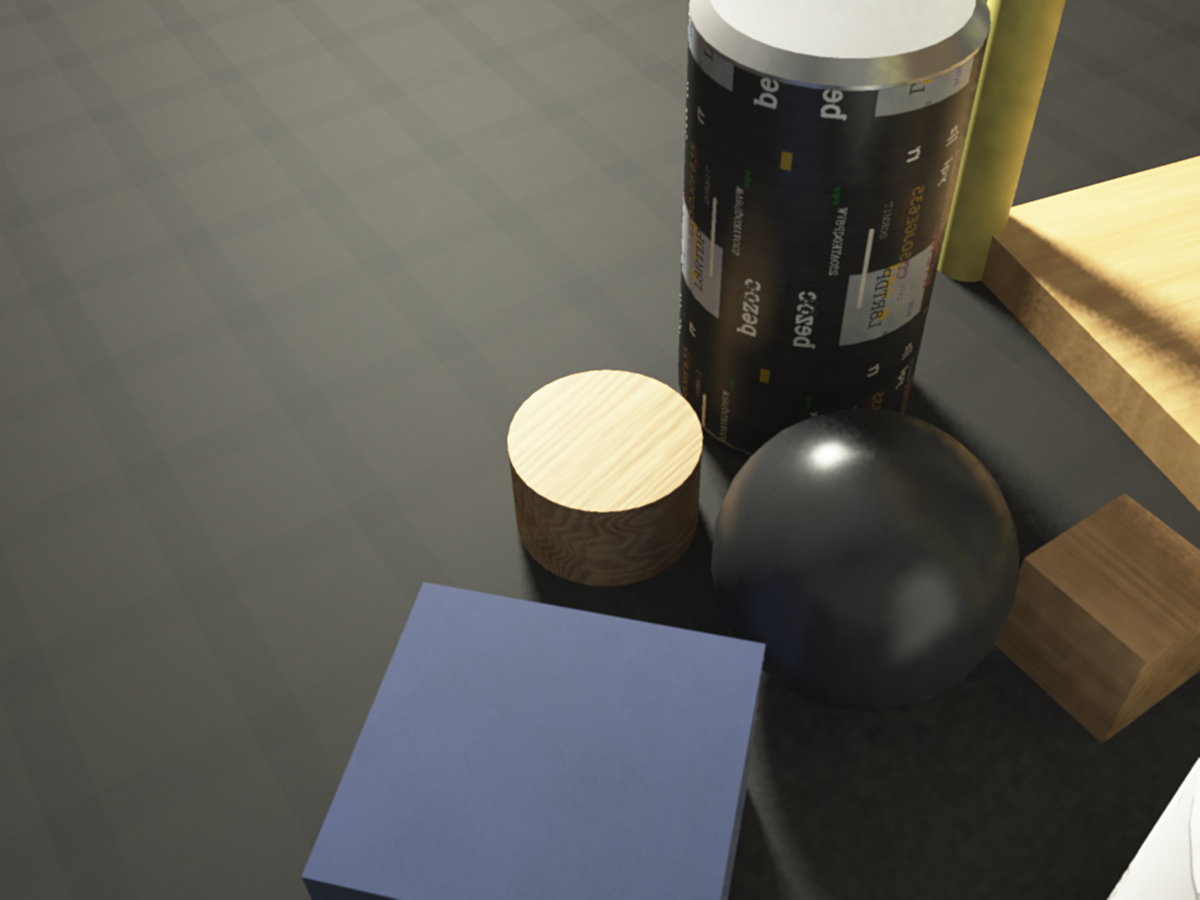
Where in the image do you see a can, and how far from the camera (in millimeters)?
(816, 201), 277 millimeters

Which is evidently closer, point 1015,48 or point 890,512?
point 890,512

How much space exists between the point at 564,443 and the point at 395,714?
0.328 ft

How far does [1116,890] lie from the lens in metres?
0.207

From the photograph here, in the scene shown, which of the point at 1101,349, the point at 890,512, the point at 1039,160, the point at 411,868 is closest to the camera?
the point at 411,868

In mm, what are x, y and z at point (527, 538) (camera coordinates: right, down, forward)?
(-19, 23, 321)

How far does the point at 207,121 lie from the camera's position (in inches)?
18.46

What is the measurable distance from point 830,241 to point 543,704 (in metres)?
0.125

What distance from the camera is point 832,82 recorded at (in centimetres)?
25.6

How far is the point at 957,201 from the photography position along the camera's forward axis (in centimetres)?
37.8

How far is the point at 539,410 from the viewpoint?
31.9cm

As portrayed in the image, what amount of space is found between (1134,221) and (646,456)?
0.187 metres

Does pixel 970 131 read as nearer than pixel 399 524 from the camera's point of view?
No

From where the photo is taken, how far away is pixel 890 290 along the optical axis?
299mm

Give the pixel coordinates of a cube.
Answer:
(1108,616)

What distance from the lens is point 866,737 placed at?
0.286m

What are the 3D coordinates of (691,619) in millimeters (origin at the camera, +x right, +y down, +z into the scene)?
(23, 42, 309)

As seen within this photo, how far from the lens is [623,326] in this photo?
1.261ft

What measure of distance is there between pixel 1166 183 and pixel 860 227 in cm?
17.3
